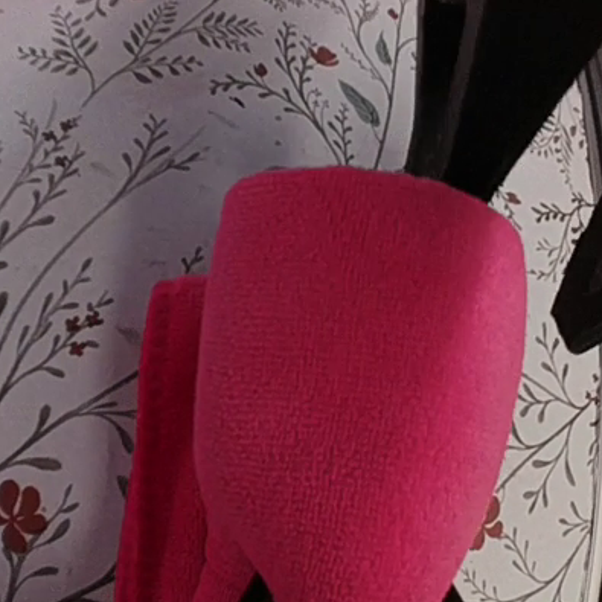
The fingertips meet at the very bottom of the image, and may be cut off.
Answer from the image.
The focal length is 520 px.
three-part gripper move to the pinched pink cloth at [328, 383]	left 0 centimetres, then up 5 centimetres, then forward 0 centimetres
